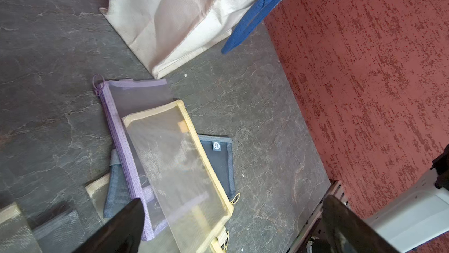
What is the lateral distance, with direction, from the gripper tips to the dark blue pouch @ [220, 163] (cm)? Number only. Count right as positive.
=> -2.8
how far ahead along the gripper direction is the dark blue pouch @ [220, 163]
I need it in cm. Number only.
=> 22.4
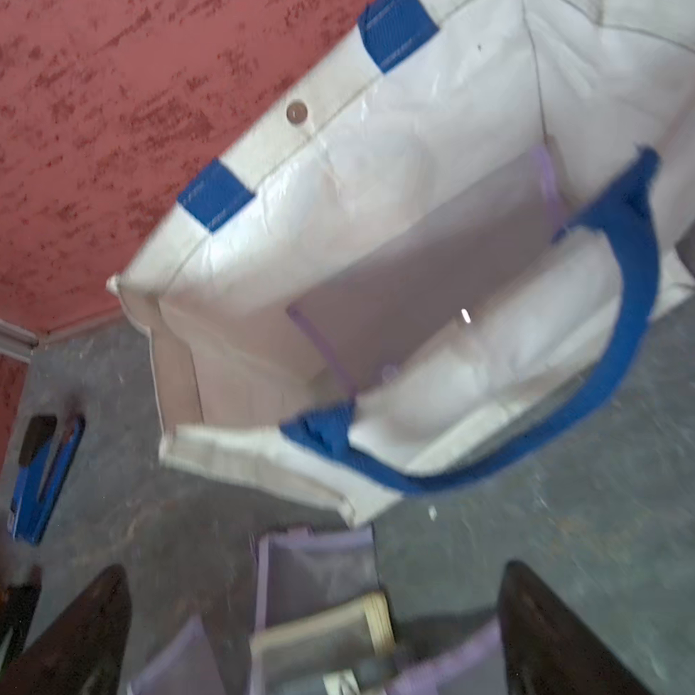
What is the lateral distance, with direction, from the gripper tips to the off-white canvas bag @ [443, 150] (cm)? Number only. Use signs: + is right.
=> +9.5
how far ahead along the gripper direction is the off-white canvas bag
I need it in cm. Number only.
=> 29.2
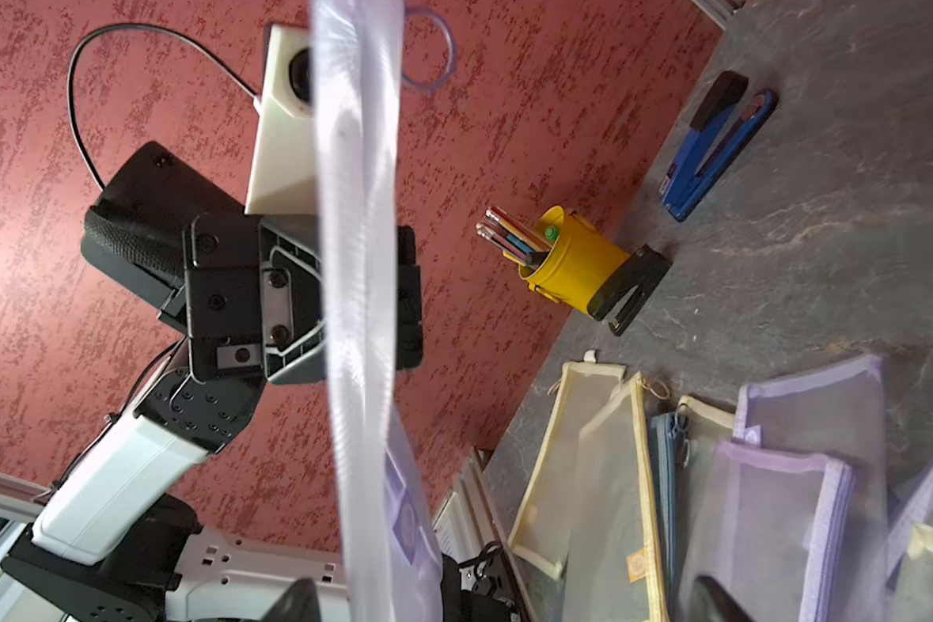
What is the lateral distance, with direction, from the gripper tips to the yellow-edged pouch @ [612, 486] (cm)? Number only. Use signs: + is right.
=> +10.7
how far ahead along the gripper direction is the yellow-edged pouch @ [612, 486]
I need it in cm. Number only.
=> 31.5
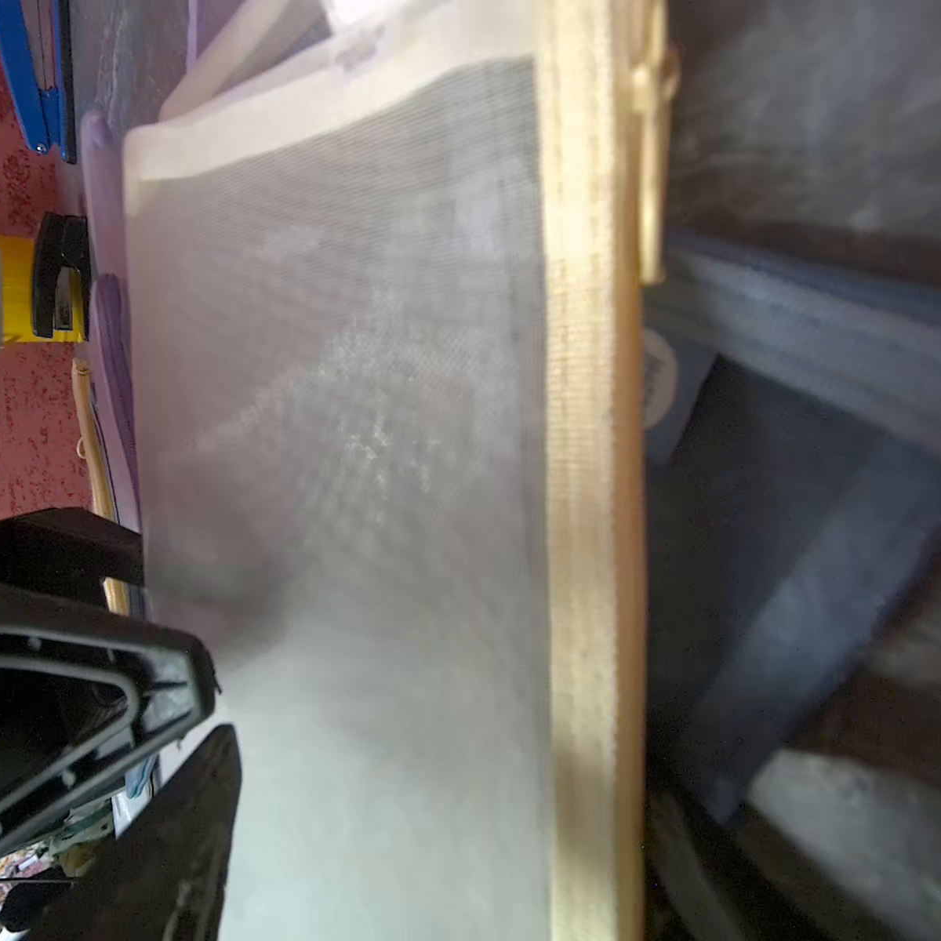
What is the lateral distance, with direction, from the gripper tips to the pencil pouch @ [343, 406] (cm)? Number only. Count right as positive.
=> -1.4
how far ahead along the gripper direction is the pencil pouch @ [343, 406]
I need it in cm. Number only.
=> 3.8
